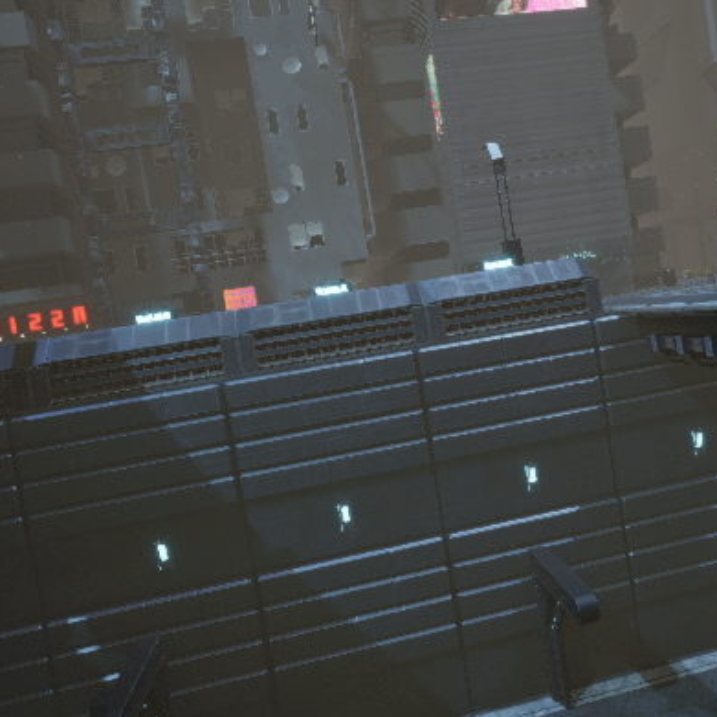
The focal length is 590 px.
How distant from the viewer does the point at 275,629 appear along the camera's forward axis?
1867cm

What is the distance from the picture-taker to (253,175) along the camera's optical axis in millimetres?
34339

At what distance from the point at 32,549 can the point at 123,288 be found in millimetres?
14873

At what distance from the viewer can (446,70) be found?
28.7m

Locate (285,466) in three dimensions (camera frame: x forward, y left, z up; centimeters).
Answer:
(1841, 215, -323)

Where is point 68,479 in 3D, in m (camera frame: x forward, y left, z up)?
(17.96, 8.27, -3.41)

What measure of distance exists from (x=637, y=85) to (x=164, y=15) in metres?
26.0

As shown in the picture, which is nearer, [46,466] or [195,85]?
[46,466]

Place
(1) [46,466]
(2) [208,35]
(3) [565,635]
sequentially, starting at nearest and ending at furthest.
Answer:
(1) [46,466]
(3) [565,635]
(2) [208,35]

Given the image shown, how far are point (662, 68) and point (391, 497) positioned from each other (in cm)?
5409

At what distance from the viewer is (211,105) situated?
1335 inches

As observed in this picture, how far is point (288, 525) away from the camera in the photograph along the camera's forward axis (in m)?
18.7

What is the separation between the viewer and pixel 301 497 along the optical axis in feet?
61.2

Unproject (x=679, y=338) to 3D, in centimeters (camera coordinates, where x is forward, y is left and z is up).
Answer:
(1675, -960, 63)

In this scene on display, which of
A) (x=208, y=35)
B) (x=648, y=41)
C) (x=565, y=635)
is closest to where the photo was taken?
(x=565, y=635)

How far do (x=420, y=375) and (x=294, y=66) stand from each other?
64.8 ft

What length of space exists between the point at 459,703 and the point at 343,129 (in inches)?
1013

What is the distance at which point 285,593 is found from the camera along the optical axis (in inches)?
733

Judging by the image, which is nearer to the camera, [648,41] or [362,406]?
[362,406]

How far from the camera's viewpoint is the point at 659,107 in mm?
53856

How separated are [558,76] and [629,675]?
2716cm

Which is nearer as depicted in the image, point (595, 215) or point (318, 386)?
point (318, 386)

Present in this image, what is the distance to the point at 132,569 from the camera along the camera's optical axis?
18.5 metres
